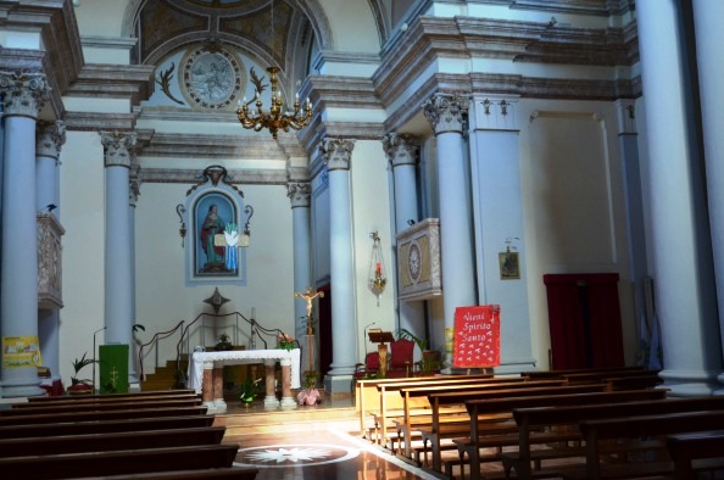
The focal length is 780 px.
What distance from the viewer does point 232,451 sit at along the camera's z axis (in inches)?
161

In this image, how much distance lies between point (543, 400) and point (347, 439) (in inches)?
181

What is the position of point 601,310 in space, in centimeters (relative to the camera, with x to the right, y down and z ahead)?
(441, 129, 1451)

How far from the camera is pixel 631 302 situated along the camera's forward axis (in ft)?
48.4

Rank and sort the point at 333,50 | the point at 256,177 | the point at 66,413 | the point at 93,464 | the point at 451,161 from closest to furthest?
1. the point at 93,464
2. the point at 66,413
3. the point at 451,161
4. the point at 333,50
5. the point at 256,177

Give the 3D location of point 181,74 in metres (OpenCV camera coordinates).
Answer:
(-5.10, -4.65, 21.72)

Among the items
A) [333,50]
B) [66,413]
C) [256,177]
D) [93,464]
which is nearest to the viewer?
[93,464]

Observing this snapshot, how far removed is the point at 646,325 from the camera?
14.4 meters

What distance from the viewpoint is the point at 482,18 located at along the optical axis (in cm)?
1404

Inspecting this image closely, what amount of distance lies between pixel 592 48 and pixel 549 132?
6.09ft

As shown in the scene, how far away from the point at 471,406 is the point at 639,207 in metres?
9.64

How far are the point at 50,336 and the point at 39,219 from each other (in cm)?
263

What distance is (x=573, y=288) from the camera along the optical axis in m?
14.3

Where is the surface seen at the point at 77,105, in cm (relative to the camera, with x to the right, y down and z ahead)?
(-568, -269, 1531)

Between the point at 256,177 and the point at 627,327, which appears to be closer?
the point at 627,327

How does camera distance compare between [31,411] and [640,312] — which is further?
[640,312]

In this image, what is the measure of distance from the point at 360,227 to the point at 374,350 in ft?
8.66

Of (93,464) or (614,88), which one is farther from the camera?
(614,88)

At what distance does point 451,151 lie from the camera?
14177mm

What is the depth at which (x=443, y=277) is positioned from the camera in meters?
14.2

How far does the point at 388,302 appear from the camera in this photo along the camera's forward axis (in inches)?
651

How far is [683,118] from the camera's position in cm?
758

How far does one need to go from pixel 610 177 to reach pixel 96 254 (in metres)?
9.94
